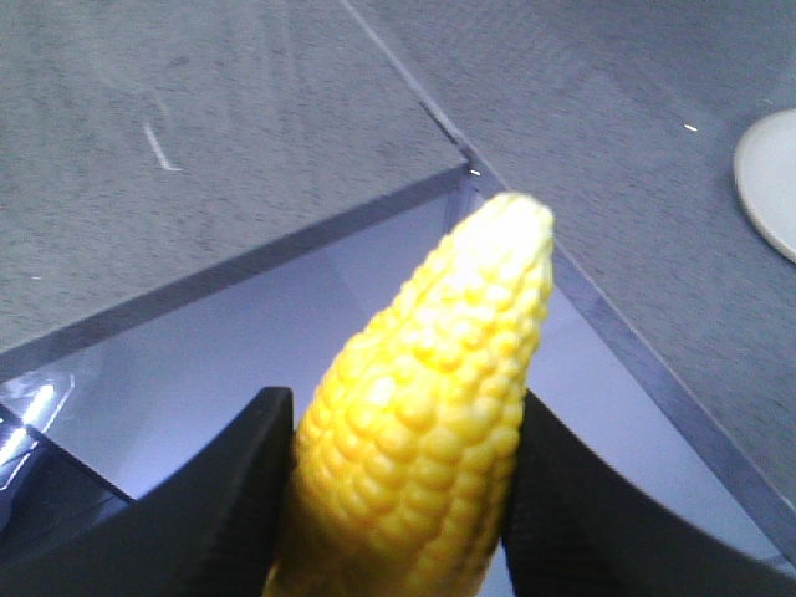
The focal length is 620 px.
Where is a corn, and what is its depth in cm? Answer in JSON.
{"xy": [407, 438], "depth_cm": 9.4}
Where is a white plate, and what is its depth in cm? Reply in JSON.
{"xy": [766, 146], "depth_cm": 52.8}
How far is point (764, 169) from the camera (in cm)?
51.4
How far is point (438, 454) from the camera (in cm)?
9.4
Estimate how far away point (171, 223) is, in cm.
52.1
